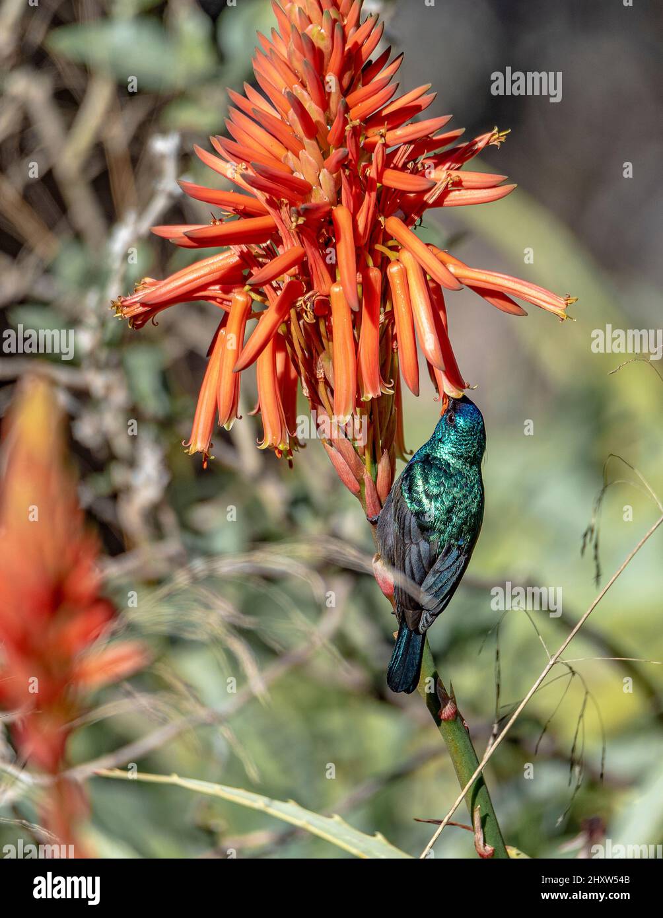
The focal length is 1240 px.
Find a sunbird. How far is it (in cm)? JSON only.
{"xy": [432, 531], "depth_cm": 37.3}
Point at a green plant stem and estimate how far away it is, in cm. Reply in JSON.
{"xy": [461, 752], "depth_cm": 34.5}
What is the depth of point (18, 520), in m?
0.37
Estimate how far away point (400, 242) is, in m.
0.34
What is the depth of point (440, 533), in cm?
37.5
